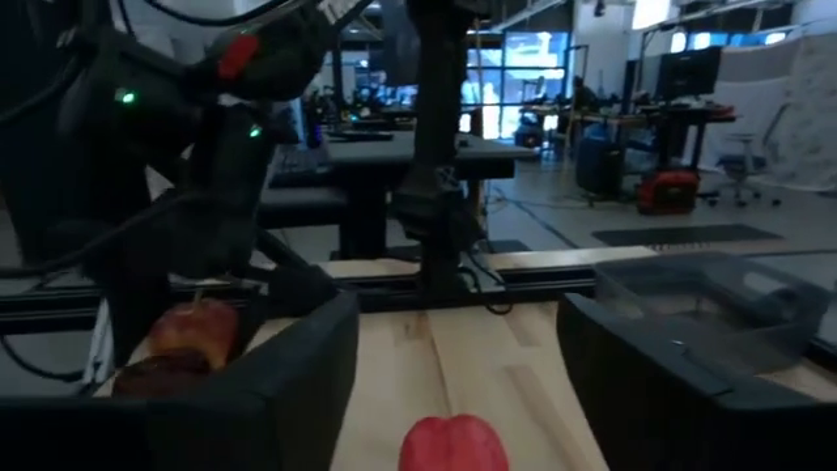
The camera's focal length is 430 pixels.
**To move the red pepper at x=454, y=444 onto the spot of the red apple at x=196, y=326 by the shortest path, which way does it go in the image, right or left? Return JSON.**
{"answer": "left"}

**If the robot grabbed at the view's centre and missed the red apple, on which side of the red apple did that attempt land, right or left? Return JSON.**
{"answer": "right"}

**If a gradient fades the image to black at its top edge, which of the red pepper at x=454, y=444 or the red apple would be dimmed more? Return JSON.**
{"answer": "the red apple"}

